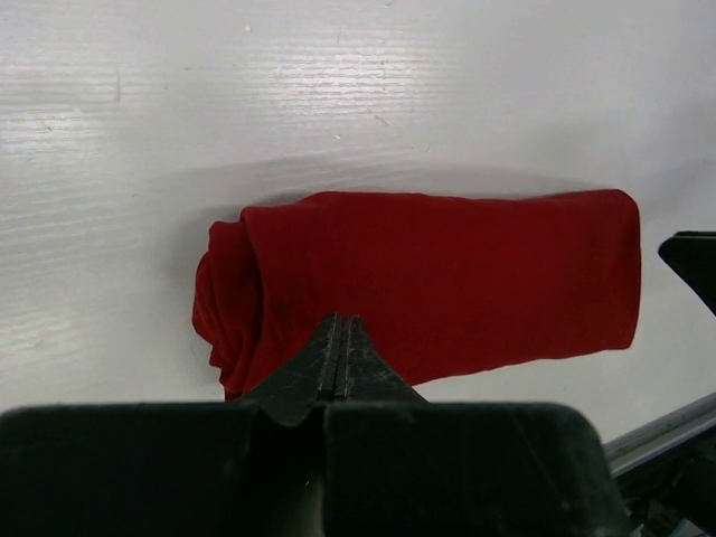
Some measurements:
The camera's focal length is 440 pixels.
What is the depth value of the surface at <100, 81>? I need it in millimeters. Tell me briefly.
Depth: 164 mm.
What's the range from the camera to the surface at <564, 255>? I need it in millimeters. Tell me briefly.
Roughly 246 mm from the viewpoint.
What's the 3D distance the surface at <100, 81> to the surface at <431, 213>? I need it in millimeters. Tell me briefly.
Best guess: 145 mm.
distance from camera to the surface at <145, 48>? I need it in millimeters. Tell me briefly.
About 167 mm.
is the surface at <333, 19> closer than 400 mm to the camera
Yes
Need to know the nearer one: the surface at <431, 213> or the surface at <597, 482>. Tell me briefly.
The surface at <597, 482>, by the look of it.
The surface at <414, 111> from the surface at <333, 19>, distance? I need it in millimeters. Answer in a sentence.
It's about 57 mm.
